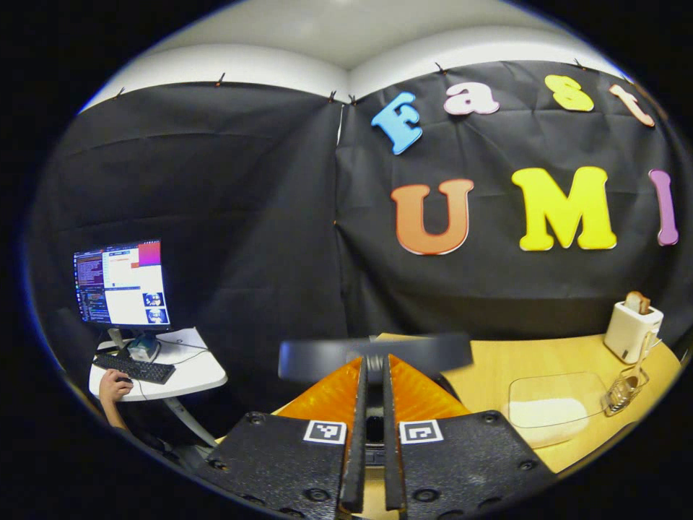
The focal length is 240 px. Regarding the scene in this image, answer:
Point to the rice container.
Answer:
[548,412]

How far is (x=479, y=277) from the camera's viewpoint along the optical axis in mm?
636

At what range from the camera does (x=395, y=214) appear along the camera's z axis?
0.84 meters

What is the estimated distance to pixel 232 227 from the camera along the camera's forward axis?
80.0 centimetres

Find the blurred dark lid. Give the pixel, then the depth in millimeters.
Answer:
(324, 359), 160 millimeters

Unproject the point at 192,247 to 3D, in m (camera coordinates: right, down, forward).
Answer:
(-0.586, -0.054, 0.722)

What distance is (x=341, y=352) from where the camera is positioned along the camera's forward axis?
16.4 cm

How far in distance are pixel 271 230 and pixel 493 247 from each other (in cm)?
80.6

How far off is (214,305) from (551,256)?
3.878 ft

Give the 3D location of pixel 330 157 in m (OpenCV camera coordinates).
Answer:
(-0.088, -0.542, 0.980)

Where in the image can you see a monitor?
(122, 285)

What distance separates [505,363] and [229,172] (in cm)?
117.9

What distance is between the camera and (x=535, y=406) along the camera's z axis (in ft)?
0.79

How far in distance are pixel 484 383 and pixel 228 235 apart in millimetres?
982

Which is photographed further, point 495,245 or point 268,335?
point 268,335

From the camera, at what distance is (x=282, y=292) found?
34.99 inches

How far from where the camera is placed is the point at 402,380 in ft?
0.35

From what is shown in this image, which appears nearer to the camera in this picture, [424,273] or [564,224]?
[564,224]

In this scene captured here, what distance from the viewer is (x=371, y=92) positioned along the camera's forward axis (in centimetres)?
88.7

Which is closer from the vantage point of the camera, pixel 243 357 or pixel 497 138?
pixel 497 138
